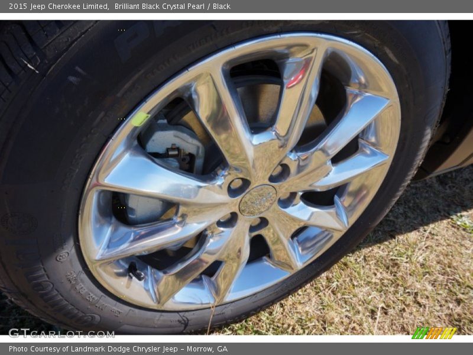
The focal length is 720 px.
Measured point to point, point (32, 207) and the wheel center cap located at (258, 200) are 310 millimeters apart.
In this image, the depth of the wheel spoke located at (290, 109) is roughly 944 millimeters.
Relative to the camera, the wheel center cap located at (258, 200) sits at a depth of 1010 millimeters.
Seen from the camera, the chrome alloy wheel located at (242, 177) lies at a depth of 969 millimeters.
